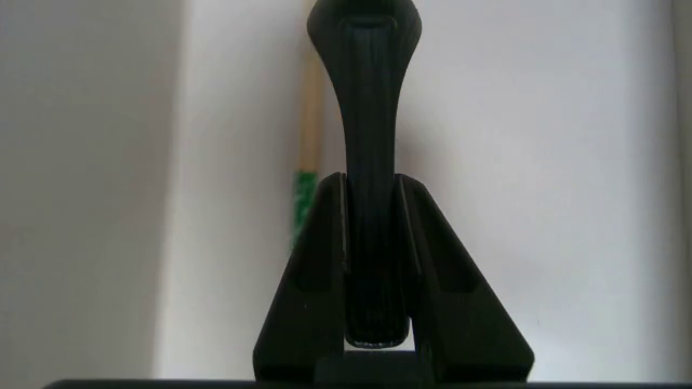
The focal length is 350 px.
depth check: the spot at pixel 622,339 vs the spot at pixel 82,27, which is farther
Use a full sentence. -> Of the pair the spot at pixel 622,339 and the spot at pixel 82,27, the one farther out is the spot at pixel 622,339.
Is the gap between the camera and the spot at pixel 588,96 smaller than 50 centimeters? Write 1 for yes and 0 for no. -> 1
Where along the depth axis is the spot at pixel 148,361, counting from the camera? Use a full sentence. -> The camera is separated from the spot at pixel 148,361 by 23.6 centimeters.
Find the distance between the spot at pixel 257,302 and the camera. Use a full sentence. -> The distance between the camera and the spot at pixel 257,302 comes out to 23.3 centimeters.
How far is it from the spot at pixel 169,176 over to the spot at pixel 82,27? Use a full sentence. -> Measured point to point, the spot at pixel 169,176 and the spot at pixel 82,27 are 9.7 centimeters apart.
